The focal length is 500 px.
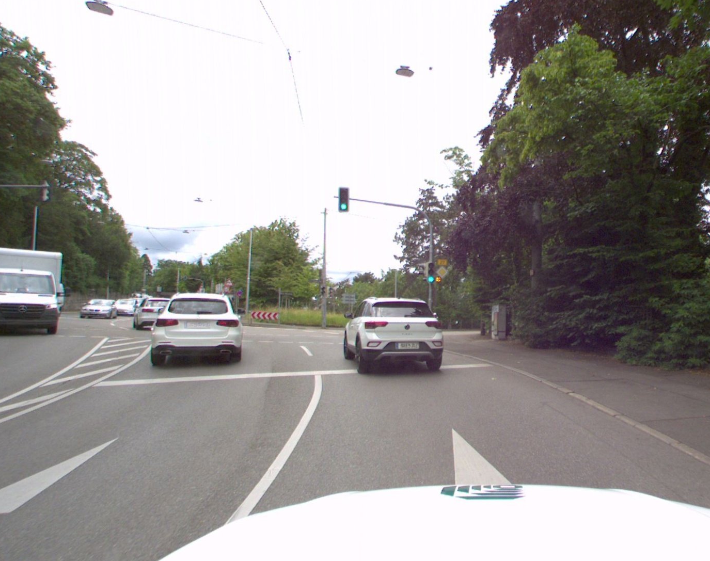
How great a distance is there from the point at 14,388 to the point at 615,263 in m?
12.5

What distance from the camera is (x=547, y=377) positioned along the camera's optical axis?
882 cm

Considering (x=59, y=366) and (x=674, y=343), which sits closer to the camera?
(x=674, y=343)

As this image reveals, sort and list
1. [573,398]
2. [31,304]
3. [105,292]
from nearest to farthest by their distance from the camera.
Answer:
[573,398] → [31,304] → [105,292]

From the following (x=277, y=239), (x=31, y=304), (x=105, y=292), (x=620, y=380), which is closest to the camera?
(x=620, y=380)

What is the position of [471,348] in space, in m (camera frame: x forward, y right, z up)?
(15.73, 3.80, -2.17)

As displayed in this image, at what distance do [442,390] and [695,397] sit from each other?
3.93 m

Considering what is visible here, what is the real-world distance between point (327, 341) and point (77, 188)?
81414 mm

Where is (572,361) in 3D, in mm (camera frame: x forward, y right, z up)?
(11112, 5201, -1907)

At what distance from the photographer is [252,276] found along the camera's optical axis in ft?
185

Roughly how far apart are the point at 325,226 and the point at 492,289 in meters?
20.6

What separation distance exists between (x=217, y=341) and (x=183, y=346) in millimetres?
647

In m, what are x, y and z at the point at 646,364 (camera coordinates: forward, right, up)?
(9.97, 6.47, -1.86)

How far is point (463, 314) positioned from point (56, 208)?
41100 mm

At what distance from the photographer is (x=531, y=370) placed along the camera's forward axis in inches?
387

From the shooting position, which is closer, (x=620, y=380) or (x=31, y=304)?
(x=620, y=380)

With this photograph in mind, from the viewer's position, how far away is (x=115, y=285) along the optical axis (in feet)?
267

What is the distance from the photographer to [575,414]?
6.09 meters

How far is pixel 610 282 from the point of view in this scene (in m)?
12.1

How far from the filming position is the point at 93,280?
67.9 metres

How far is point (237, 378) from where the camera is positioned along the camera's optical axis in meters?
10.5

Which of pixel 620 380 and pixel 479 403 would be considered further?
pixel 620 380

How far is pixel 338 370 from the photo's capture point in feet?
36.6
